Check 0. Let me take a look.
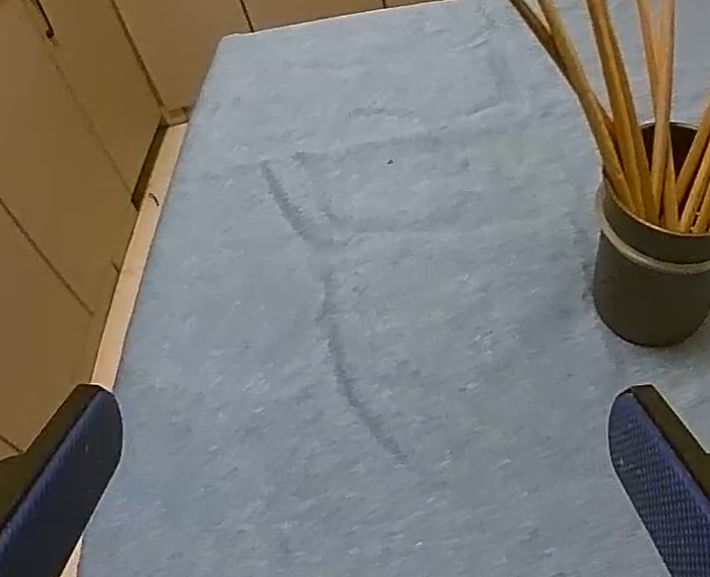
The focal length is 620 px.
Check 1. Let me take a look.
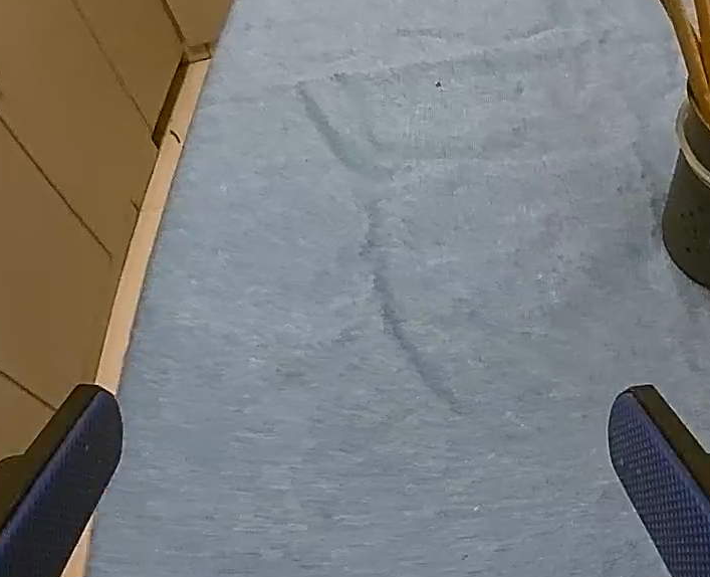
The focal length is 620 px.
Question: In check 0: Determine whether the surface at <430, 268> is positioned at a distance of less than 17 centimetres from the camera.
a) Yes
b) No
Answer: b

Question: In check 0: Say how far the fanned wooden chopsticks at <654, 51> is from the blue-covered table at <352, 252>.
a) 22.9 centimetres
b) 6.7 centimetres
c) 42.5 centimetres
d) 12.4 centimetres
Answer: a

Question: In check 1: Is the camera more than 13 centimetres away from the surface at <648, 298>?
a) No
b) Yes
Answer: b

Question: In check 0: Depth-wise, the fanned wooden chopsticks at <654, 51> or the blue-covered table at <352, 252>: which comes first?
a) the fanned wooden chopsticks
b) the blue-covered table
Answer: a

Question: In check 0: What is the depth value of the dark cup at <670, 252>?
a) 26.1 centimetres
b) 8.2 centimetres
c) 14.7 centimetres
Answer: a

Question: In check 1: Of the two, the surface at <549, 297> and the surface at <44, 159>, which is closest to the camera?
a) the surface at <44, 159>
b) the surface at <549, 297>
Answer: b

